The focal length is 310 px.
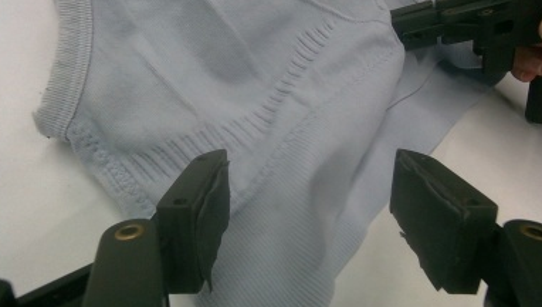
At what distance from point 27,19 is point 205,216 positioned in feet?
0.642

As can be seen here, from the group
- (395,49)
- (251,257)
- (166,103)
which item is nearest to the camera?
(251,257)

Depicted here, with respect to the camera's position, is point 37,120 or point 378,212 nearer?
point 37,120

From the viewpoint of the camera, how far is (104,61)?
13.6 centimetres

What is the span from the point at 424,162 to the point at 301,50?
113 millimetres

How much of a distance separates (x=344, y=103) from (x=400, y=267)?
0.291ft

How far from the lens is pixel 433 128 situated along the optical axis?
8.20 inches

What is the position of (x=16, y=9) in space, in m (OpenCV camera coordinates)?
(-0.153, -0.087, 0.189)

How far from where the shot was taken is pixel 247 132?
0.151 metres

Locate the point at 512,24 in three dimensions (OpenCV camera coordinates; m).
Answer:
(0.150, -0.080, 0.185)

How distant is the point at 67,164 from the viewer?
14.3cm

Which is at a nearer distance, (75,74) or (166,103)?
(75,74)

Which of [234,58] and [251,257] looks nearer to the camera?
[251,257]

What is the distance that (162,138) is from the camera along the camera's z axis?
0.424 ft

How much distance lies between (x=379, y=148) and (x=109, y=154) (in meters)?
0.146

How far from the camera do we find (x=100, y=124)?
0.121 m

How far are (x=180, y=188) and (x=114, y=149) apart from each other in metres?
0.062

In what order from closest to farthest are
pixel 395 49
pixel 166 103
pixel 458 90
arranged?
pixel 166 103 → pixel 395 49 → pixel 458 90

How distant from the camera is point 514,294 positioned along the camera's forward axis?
0.057 meters

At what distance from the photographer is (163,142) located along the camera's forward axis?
5.07 inches

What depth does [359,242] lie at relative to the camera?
150 millimetres

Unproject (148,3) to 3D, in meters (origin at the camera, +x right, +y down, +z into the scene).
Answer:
(-0.060, -0.073, 0.152)

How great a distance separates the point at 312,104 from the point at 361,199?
0.188 feet
